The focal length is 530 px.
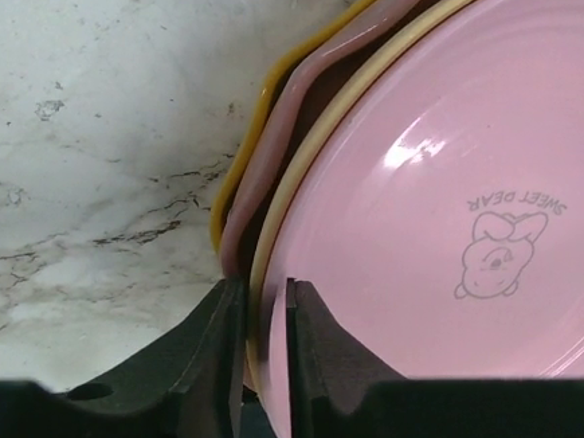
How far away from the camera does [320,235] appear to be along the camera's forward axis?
0.515ft

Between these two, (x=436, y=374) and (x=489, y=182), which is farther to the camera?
(x=436, y=374)

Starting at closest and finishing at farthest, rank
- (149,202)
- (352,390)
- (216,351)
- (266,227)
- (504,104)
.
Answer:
(352,390), (216,351), (266,227), (504,104), (149,202)

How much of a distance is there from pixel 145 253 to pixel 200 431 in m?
0.121

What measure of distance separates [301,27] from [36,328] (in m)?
0.143

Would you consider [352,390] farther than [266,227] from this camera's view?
No

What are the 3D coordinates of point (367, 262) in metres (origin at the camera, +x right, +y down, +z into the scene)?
(0.024, 0.014, 0.171)

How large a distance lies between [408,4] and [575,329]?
0.520ft

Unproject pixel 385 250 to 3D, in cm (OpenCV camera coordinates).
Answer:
(3.1, 1.0, 17.1)

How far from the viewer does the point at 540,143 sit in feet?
0.571

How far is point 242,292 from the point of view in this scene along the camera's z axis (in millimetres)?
144

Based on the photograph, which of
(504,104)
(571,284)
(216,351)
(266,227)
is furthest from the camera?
(571,284)

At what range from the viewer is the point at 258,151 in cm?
14.3

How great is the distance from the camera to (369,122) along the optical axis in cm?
14.4

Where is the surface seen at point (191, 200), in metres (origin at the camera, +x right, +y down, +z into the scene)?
(-0.036, -0.006, 0.190)

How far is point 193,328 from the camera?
0.336 feet

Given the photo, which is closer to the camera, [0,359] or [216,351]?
[216,351]

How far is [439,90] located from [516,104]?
0.100 feet

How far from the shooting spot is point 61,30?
0.500 feet

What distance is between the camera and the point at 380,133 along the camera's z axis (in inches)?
5.87

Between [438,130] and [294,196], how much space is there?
53mm

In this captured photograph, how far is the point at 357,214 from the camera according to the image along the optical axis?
16.0 centimetres

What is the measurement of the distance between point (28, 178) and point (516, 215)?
0.539ft
